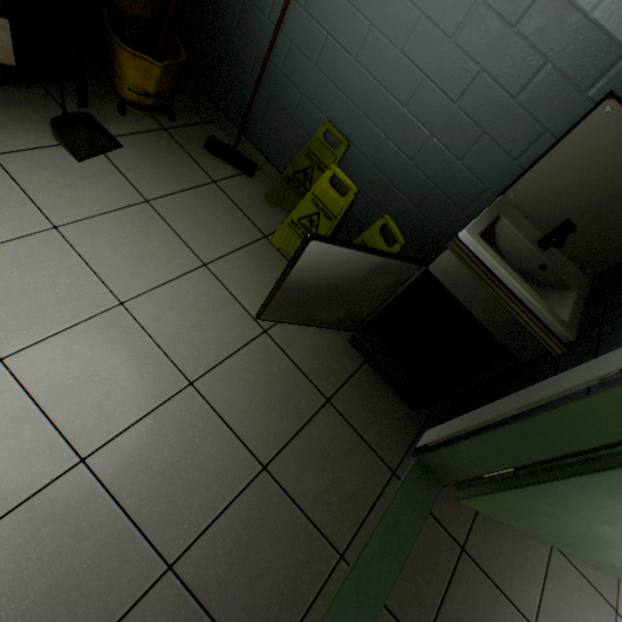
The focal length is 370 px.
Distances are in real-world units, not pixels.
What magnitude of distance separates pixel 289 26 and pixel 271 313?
5.42 feet

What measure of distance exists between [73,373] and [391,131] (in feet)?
6.46

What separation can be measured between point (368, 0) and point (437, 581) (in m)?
2.80

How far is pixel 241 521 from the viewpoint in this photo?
147 centimetres

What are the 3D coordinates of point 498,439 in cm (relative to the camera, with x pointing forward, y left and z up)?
(162, -82, -57)

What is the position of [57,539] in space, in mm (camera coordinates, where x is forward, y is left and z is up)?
(1198, 840, -760)

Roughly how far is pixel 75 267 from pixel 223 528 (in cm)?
133

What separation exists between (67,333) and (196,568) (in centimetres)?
107

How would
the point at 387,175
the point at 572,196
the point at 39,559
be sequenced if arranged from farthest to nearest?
the point at 387,175 > the point at 572,196 > the point at 39,559

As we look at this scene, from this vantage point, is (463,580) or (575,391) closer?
(575,391)

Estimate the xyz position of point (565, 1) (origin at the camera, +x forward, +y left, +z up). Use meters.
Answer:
(1.52, -0.98, 1.18)

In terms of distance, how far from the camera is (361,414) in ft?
6.60

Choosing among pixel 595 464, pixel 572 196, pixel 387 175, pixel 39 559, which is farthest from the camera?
pixel 387 175

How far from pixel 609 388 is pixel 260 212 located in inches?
81.0

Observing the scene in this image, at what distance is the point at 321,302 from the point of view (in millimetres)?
1861

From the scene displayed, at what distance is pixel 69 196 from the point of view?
76.3 inches

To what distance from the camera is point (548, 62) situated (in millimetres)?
1618

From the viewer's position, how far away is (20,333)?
149 centimetres

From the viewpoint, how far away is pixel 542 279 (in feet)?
5.72

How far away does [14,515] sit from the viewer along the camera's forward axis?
118 cm

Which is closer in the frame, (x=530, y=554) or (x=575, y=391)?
(x=575, y=391)

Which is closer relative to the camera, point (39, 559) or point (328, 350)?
point (39, 559)

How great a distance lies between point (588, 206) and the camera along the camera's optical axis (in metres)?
1.72
